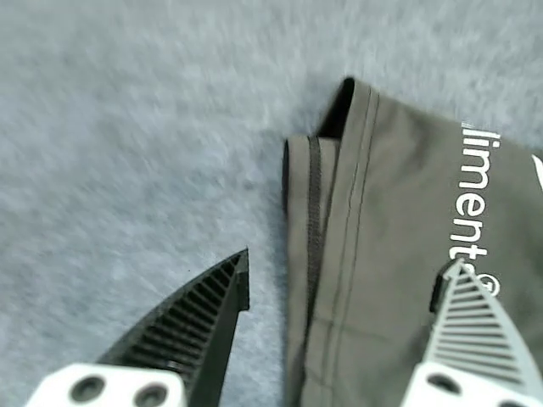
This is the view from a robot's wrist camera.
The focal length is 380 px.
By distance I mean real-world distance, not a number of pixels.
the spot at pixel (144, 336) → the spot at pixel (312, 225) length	5.4 inches
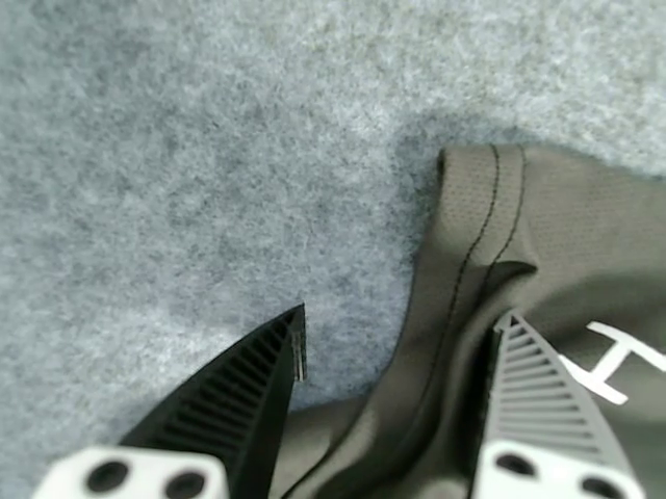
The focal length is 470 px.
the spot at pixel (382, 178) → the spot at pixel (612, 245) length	2.5 inches
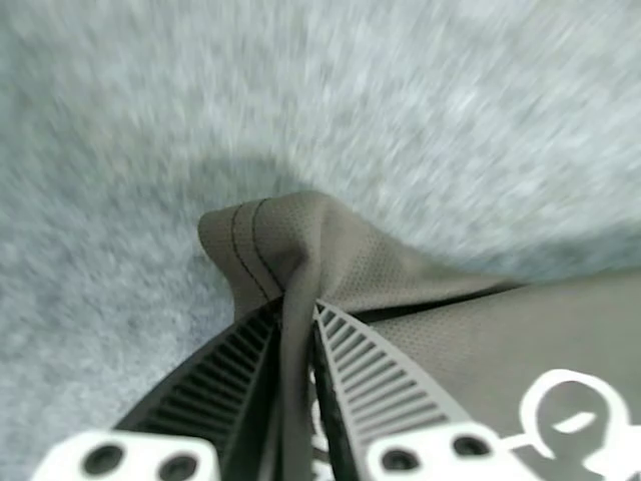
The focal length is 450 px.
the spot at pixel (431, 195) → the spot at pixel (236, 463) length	4.1 inches
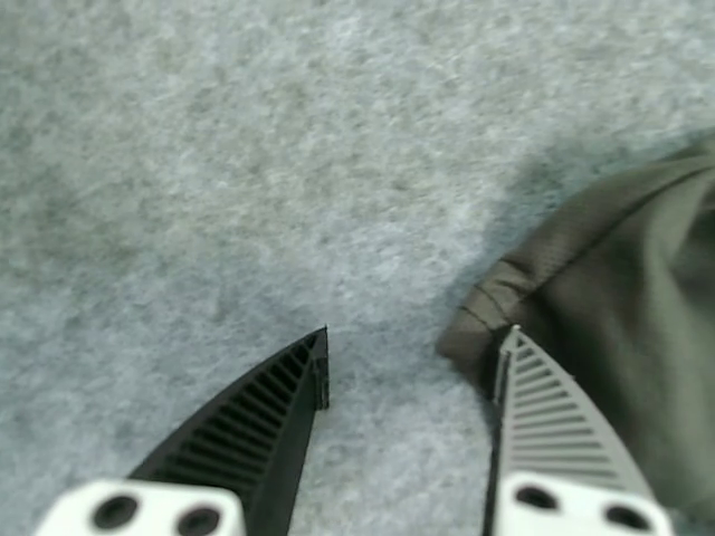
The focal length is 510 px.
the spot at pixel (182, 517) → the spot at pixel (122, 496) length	0.4 inches
